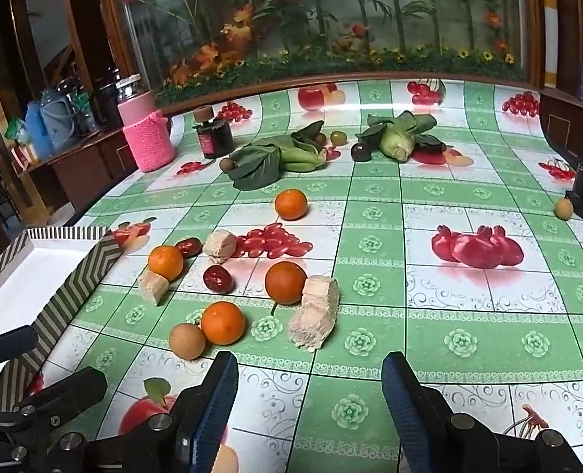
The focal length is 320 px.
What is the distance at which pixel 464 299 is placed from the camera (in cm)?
20.9

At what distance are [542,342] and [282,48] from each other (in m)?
1.39

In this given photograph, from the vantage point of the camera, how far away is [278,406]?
0.556ft

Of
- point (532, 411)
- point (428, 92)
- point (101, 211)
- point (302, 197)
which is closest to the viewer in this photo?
point (532, 411)

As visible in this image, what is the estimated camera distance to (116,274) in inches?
12.35

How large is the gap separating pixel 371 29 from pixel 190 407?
4.619 ft

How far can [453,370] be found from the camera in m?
0.17

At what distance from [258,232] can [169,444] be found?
0.26 meters

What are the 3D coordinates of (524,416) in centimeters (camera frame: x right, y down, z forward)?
(13.6, 9.9, 12.7)

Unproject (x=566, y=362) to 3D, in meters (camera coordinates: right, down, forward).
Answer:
(0.186, 0.077, 0.144)

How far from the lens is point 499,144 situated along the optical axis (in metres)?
0.43

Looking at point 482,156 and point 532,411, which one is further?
point 482,156

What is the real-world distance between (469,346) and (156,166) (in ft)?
1.87

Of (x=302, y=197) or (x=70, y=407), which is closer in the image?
(x=70, y=407)

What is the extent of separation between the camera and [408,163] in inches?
15.73

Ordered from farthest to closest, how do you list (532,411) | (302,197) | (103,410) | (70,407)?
(302,197)
(103,410)
(532,411)
(70,407)

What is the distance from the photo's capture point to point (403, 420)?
80mm

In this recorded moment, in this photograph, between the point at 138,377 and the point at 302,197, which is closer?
the point at 138,377

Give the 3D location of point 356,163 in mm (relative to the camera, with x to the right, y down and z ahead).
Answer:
(85, -99, 418)

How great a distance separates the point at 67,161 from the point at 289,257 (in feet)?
5.42

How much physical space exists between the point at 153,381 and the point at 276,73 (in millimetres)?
1324

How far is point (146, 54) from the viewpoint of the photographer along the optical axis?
126.1cm

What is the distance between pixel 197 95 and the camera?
132.1cm
